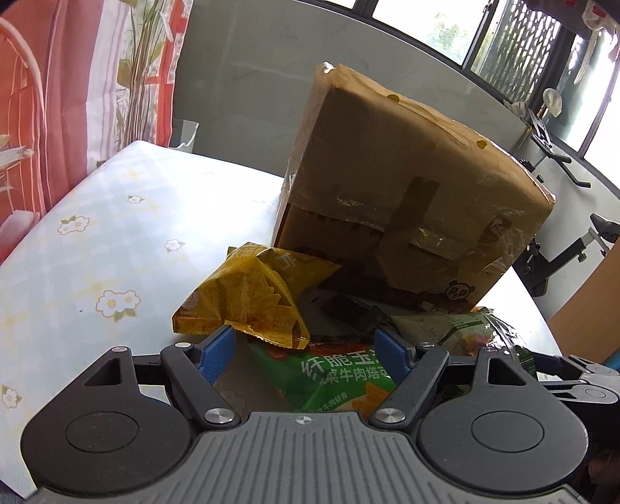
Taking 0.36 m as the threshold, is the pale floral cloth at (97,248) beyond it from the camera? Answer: Nope
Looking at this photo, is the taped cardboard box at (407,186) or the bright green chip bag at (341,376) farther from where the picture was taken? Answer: The taped cardboard box
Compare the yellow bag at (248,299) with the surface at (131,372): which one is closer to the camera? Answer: The surface at (131,372)
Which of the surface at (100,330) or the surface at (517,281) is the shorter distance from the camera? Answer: The surface at (100,330)
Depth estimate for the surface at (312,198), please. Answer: Approx. 0.258 m
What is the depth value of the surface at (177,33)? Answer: Approx. 0.496 m
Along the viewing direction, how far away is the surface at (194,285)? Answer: Approx. 0.282 m
